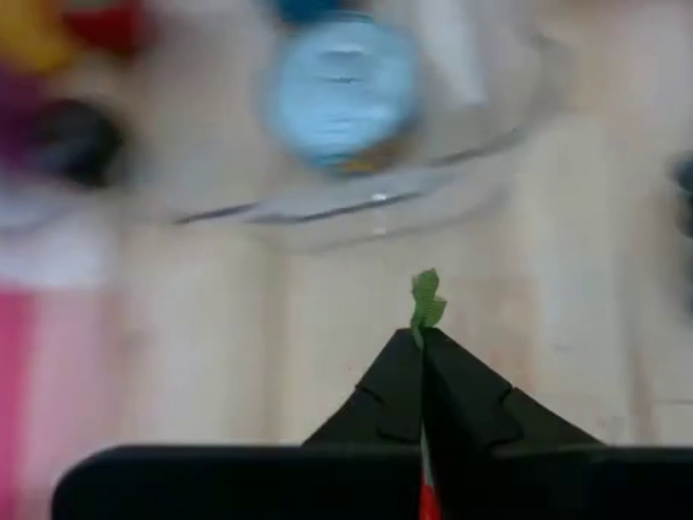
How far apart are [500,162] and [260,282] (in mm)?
154

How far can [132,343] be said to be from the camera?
0.965 ft

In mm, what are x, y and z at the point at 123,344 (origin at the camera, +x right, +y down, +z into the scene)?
(-137, 52, 296)

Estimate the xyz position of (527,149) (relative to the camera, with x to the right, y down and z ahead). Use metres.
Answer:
(0.101, -0.061, 0.254)

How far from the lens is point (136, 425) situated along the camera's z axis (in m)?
0.28

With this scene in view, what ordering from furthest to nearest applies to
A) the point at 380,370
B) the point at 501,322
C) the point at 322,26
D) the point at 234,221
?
the point at 234,221
the point at 322,26
the point at 501,322
the point at 380,370

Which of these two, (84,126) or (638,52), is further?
(84,126)

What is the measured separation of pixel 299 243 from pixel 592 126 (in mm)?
177

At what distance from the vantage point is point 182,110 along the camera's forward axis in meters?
0.32

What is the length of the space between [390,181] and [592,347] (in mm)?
140

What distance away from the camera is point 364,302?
0.26m

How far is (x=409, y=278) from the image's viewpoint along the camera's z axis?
25.7 cm

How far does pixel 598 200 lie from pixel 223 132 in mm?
229

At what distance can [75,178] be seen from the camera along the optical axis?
28.4 centimetres

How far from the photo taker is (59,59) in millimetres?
351

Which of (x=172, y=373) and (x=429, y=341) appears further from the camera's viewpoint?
(x=172, y=373)

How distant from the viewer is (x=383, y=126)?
0.24 metres

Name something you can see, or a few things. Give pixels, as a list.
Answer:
- green leaf [426,295]
